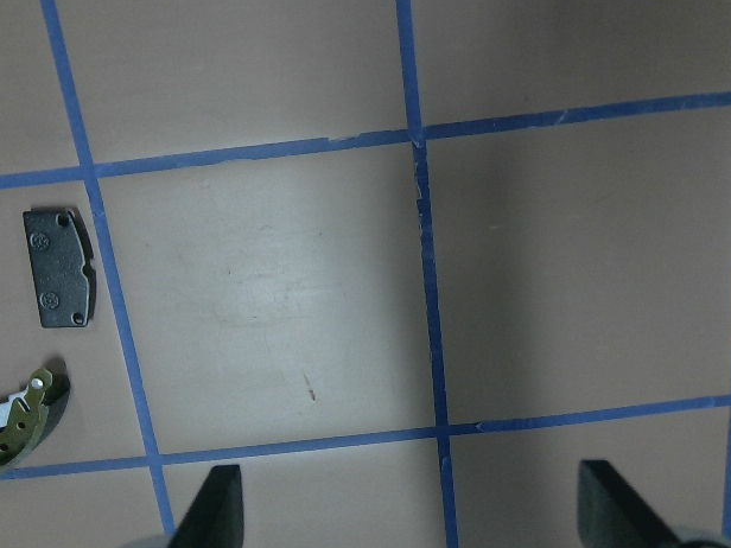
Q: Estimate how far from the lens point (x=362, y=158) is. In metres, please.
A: roughly 0.398 metres
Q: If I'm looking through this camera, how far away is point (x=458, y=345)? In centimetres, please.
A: roughly 43.4 centimetres
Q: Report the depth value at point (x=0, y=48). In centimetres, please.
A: roughly 37.8 centimetres
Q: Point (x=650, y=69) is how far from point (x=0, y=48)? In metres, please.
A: roughly 0.451 metres
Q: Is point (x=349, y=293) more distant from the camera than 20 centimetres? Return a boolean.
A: true
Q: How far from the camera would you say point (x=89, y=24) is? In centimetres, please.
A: roughly 37.5 centimetres
